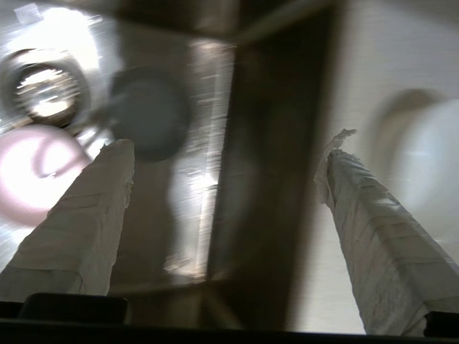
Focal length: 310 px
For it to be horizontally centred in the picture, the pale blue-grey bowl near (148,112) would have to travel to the right.
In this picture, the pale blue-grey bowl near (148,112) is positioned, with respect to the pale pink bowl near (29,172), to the right.
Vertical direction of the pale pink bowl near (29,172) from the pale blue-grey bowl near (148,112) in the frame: down
